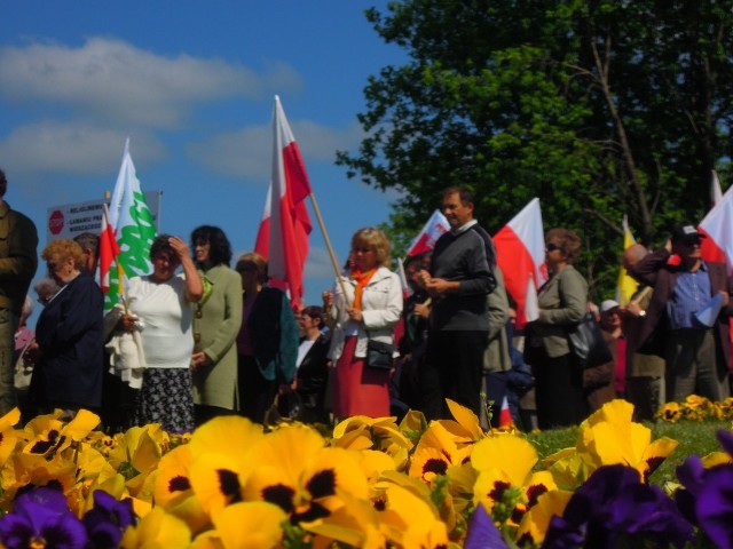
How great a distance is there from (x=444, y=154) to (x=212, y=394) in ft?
71.4

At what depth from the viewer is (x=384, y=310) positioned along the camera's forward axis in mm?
8453

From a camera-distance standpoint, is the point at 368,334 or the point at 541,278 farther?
the point at 541,278

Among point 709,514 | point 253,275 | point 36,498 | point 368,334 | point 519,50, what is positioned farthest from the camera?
point 519,50

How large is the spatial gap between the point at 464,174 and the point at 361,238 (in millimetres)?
21297

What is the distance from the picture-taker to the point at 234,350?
9141mm

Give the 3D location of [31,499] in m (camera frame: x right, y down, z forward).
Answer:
(-0.41, 0.27, 1.56)

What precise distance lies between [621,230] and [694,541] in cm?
2731

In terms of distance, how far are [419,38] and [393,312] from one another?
23483 mm

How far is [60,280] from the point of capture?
340 inches

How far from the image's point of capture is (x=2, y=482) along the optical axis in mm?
2029

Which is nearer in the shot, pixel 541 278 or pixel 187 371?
pixel 187 371

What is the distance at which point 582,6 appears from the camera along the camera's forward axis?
27.9m

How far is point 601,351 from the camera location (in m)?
9.57

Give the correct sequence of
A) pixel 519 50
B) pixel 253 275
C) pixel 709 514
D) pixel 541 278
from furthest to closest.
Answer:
1. pixel 519 50
2. pixel 541 278
3. pixel 253 275
4. pixel 709 514

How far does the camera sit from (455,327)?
26.7 ft

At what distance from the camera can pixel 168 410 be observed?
845 cm

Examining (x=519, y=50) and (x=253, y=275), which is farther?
(x=519, y=50)

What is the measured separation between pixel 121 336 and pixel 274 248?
2.11 m

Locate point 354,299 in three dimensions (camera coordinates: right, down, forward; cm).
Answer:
(-8, 17, 861)

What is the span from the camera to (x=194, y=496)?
1.16 m

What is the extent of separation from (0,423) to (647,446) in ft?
4.07

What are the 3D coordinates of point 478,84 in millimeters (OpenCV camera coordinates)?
(2457, -4195, 28234)
